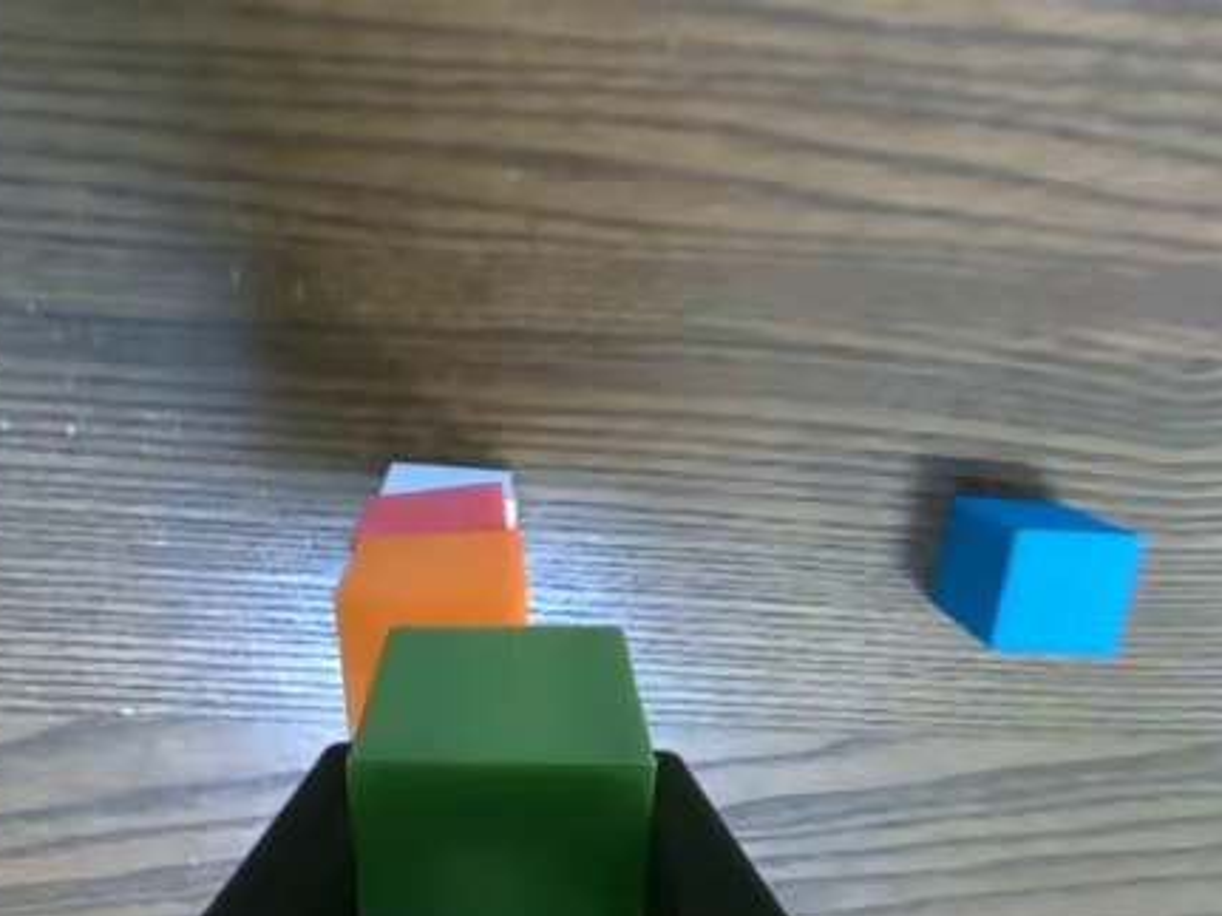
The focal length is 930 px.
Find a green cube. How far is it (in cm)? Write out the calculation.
Location: (506, 750)
Endpoints: (352, 811), (650, 811)
Apparent span = 650 - 352 = 298 px
Physical span ≈ 2.5 cm
Distance = focal length · physical span / apparent span = 930 · 2.5 / 298 = 7.8 cm
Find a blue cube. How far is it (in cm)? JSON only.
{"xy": [1033, 582], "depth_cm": 18.2}
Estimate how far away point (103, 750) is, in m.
0.214
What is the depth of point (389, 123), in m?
0.182
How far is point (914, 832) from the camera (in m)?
0.226
